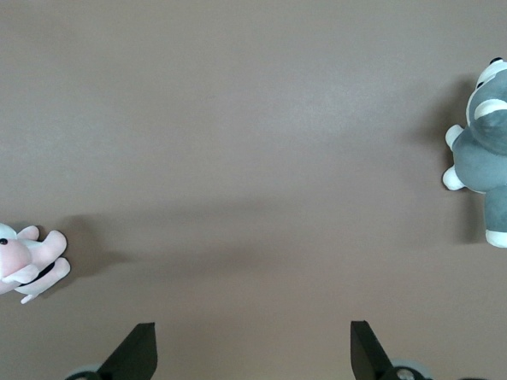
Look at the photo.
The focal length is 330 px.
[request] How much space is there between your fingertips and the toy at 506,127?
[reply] 442 millimetres
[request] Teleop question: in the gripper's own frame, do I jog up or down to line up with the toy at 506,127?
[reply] up
